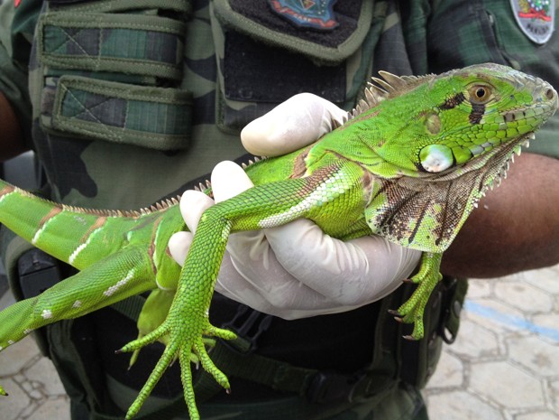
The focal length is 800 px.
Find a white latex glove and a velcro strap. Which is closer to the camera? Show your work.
White latex glove: pixel (297, 244), depth ≈ 36.2 cm
Velcro strap: pixel (113, 42), depth ≈ 43.5 cm
Compare the depths: 36.2 < 43.5
Answer: white latex glove
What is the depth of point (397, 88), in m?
0.38
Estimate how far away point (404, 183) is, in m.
0.37
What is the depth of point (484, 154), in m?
0.35
